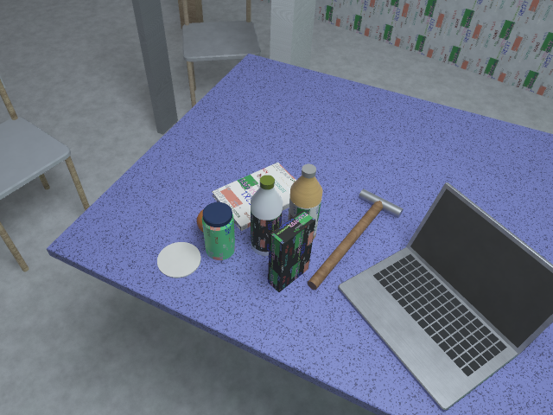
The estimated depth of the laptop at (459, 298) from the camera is 97.7 cm.
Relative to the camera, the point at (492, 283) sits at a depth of 91.2 cm.
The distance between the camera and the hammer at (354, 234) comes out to 106.8 cm.
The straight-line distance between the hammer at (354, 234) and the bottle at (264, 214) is 24.4 cm.
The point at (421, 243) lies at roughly 103.1 cm from the camera.
